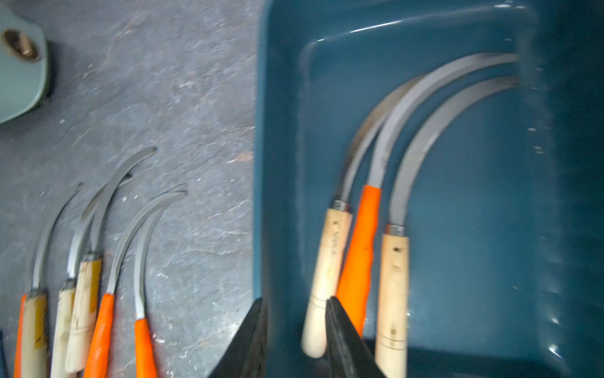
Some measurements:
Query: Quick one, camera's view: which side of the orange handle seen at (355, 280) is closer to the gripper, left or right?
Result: left
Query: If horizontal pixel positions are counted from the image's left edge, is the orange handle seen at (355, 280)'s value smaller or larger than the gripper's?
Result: larger
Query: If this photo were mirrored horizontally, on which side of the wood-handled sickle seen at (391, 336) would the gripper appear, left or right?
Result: right
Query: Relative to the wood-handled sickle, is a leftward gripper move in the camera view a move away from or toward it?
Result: away from
